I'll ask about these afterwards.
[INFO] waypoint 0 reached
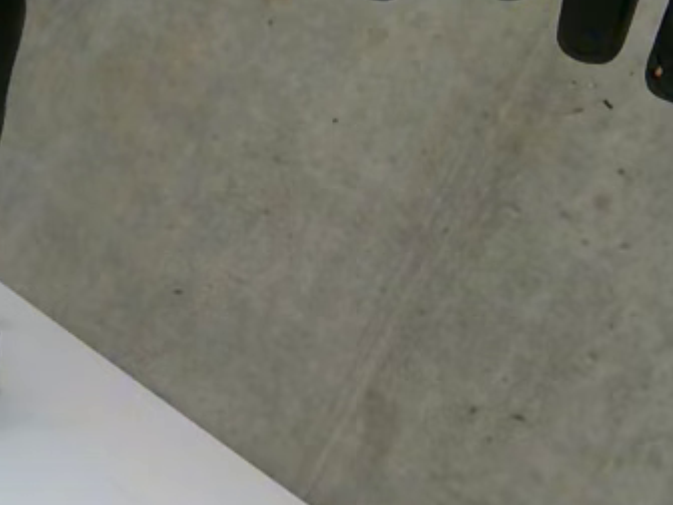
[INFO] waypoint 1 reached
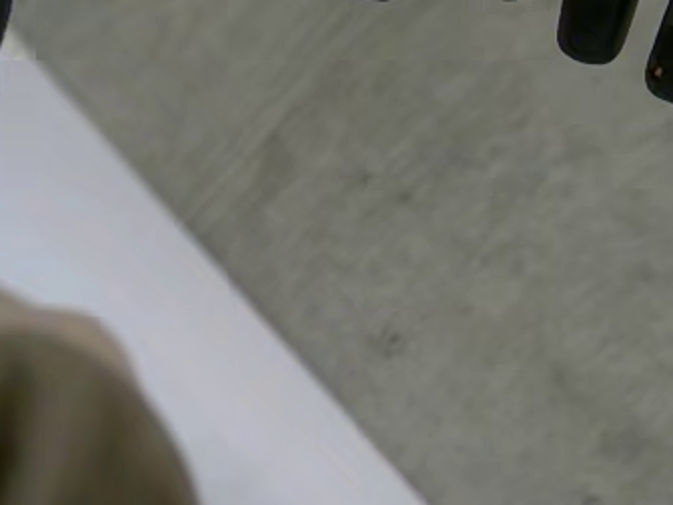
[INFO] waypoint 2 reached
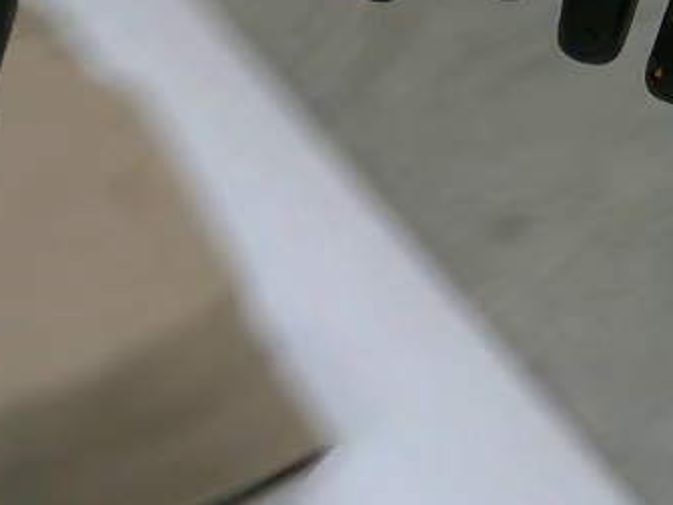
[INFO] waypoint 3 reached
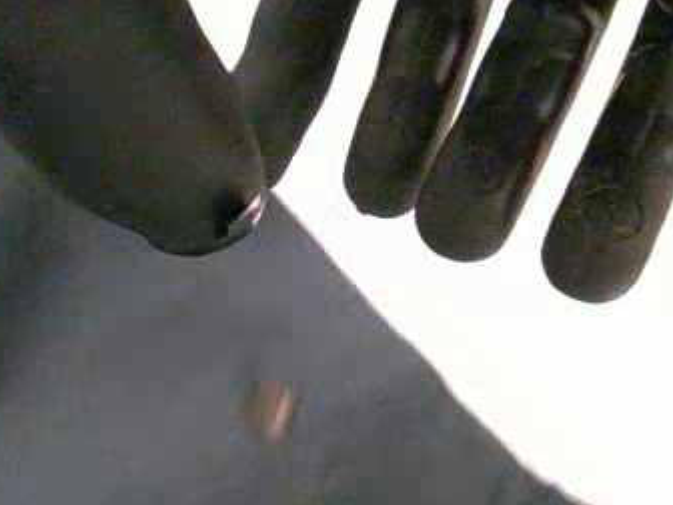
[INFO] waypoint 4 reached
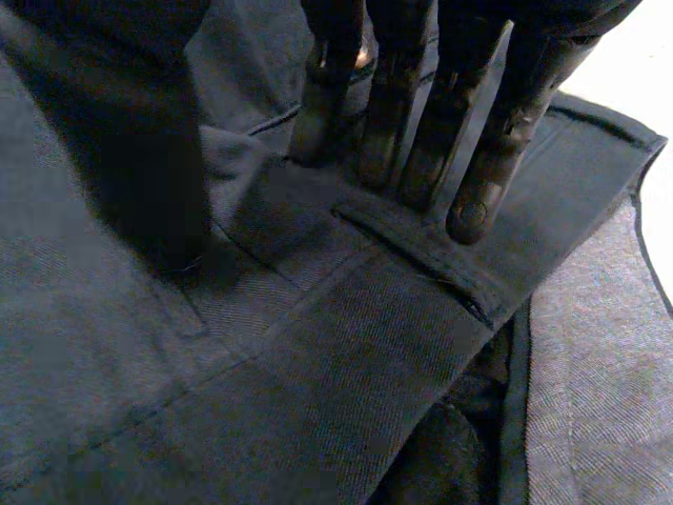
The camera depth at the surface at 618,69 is 19.0 inches.
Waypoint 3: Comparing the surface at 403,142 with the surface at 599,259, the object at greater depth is the surface at 403,142.
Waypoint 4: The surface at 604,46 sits 19.1 inches from the camera.
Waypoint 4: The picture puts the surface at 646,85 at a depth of 18.6 inches.
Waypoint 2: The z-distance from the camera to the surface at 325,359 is 17.8 inches.
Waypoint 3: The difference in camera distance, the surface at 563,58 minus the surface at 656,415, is -9.6 inches.
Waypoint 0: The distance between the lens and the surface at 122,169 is 32.4 inches.
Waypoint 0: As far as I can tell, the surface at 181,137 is 31.4 inches from the camera.
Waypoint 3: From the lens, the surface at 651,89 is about 4.7 inches away.
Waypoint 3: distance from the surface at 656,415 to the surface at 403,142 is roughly 11.2 inches
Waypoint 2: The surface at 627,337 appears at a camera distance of 23.3 inches.
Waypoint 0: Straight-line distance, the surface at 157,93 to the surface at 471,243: 14.3 inches.
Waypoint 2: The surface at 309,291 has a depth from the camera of 19.3 inches.
